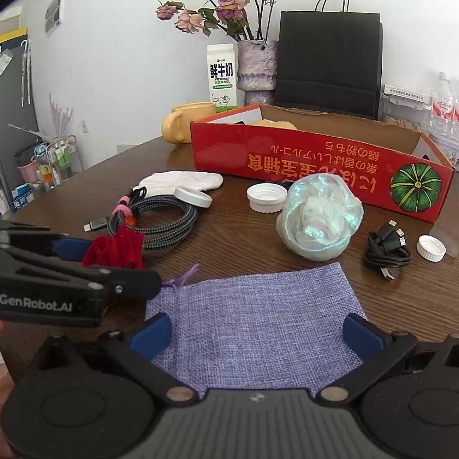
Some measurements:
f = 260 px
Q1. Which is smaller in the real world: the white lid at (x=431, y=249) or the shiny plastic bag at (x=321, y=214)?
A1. The white lid.

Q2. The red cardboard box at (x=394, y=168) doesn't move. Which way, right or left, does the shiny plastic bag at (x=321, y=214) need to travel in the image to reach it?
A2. Right.

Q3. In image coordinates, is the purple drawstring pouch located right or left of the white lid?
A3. Left.

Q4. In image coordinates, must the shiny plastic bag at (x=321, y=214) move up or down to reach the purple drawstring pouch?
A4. Down.

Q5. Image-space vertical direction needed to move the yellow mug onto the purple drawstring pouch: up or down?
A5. Down.

